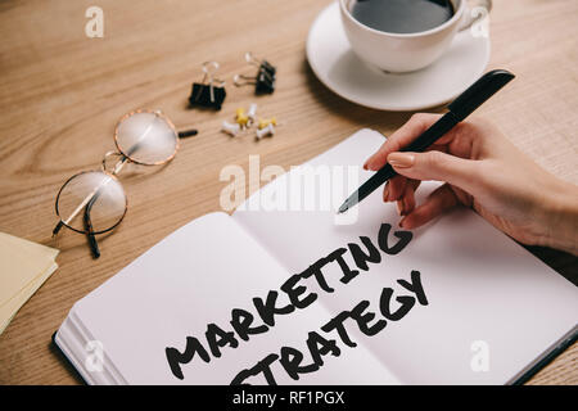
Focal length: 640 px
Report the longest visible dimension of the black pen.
about 0.132m

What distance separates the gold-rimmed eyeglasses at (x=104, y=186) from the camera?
about 0.445m

